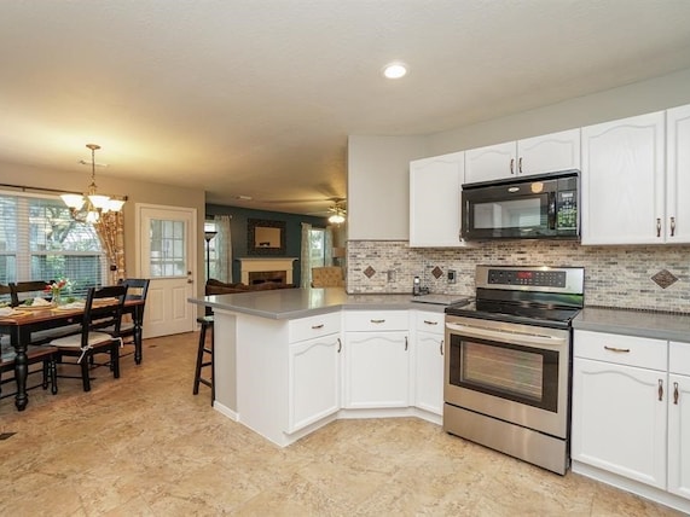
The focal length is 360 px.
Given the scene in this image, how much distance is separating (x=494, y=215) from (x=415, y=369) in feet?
4.13

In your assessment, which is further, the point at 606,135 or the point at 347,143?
the point at 347,143

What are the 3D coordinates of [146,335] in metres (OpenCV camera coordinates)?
(-2.98, 1.15, 5.38)

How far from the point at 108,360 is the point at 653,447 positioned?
5172 mm

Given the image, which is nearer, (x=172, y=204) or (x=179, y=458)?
(x=179, y=458)

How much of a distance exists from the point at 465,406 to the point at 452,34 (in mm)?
2193

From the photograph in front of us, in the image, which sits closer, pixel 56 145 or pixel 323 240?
pixel 56 145

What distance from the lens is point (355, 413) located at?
2.72m

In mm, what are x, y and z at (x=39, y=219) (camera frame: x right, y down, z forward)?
(-3831, -492, 4492)

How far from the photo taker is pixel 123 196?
514 centimetres

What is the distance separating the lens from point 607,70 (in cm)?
214

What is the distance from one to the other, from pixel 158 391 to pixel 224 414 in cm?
90

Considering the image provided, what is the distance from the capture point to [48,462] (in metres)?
2.17

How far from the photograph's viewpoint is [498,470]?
2072 millimetres

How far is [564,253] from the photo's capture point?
2.53m

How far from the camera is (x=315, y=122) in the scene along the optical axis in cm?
299

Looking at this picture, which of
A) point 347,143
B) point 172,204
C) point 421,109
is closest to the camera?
point 421,109

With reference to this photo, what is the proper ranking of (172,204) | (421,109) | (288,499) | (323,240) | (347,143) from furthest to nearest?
(323,240)
(172,204)
(347,143)
(421,109)
(288,499)

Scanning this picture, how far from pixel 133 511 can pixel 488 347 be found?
211cm

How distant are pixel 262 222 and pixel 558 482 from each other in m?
7.50

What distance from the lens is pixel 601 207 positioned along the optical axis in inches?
86.3

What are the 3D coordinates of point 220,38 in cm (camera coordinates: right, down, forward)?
(-63, -112, 182)

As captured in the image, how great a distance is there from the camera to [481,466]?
2.11 m
